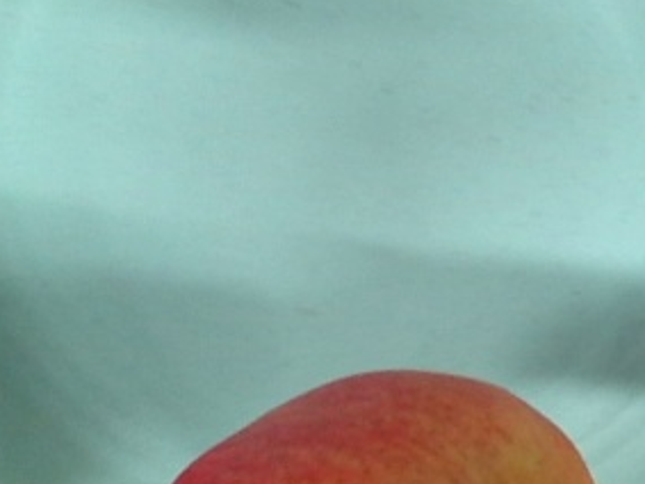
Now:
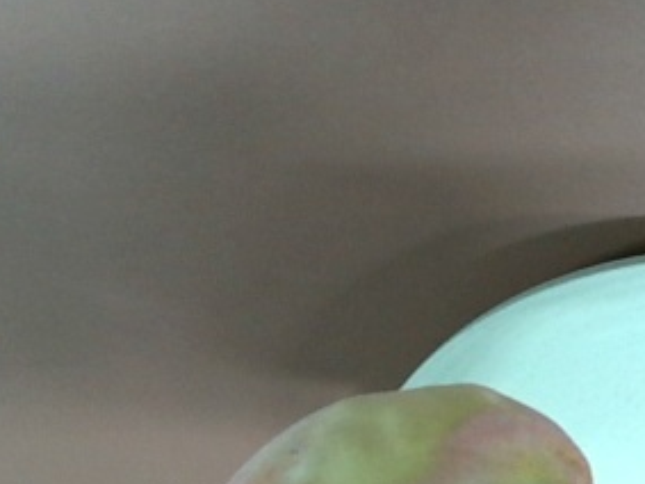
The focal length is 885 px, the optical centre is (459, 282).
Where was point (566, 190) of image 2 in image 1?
out of view
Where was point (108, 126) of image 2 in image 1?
out of view
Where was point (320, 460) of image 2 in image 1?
moved
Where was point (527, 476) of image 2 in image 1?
moved
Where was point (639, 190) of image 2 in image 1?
out of view
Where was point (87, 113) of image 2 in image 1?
out of view
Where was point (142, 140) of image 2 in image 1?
out of view
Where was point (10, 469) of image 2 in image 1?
out of view
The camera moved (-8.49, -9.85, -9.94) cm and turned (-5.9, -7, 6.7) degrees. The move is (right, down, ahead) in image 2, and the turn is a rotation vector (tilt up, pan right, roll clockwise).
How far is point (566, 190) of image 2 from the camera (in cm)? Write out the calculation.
Match in image 1: out of view, so can't triangulate
Depth by eye ≈ 24.7 cm
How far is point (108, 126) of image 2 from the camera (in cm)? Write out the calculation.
Match in image 1: out of view, so can't triangulate
Depth by eye ≈ 25.5 cm
